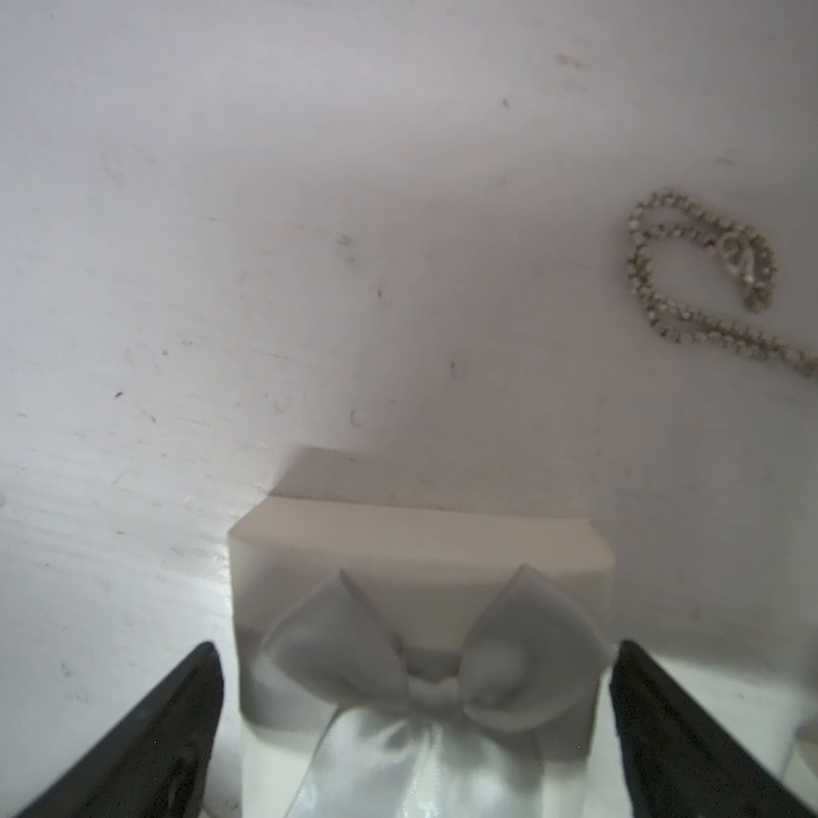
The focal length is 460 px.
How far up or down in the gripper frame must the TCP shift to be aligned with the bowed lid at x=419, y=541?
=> up 2.4 centimetres
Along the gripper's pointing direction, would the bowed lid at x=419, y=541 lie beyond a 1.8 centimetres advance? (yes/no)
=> no
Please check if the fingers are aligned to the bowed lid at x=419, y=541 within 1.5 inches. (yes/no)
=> yes
